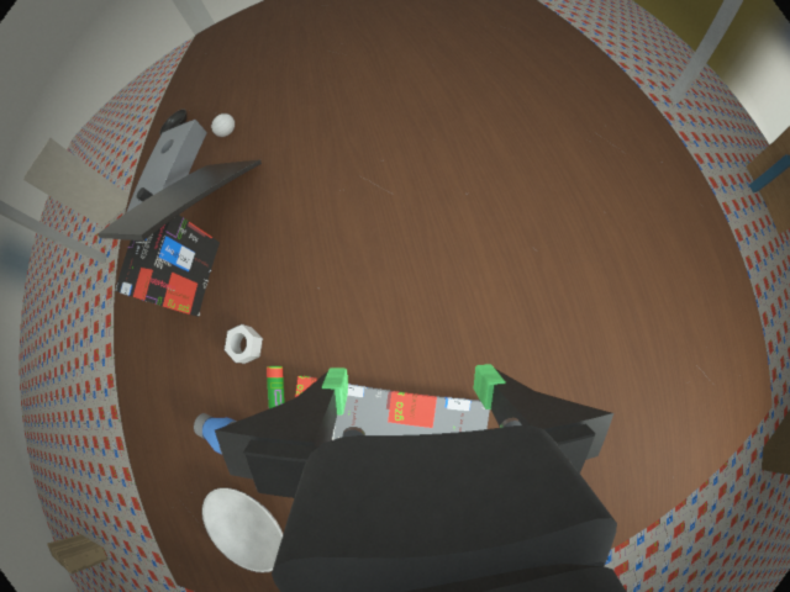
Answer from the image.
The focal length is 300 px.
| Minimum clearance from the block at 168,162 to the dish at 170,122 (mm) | 22 |
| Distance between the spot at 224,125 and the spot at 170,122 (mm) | 258 |
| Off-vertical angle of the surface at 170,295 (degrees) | 0 |
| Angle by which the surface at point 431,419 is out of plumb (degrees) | 90 |
